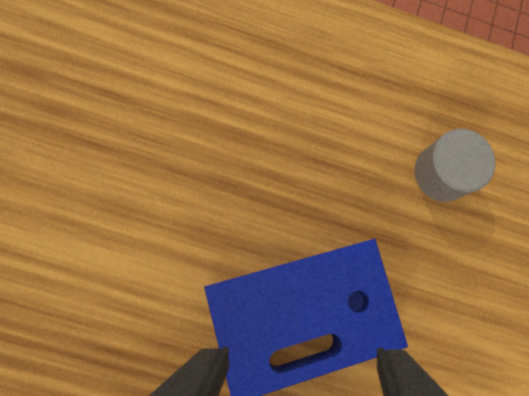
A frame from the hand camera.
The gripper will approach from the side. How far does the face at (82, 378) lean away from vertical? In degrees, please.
90 degrees

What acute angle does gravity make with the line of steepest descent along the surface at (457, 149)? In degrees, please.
90 degrees

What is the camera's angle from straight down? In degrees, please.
11 degrees

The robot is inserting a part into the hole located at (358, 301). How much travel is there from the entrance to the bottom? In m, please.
0.011 m

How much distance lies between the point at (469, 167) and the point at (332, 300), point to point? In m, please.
0.096 m

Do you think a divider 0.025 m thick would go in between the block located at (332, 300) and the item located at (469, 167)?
yes

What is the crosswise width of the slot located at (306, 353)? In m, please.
0.010 m

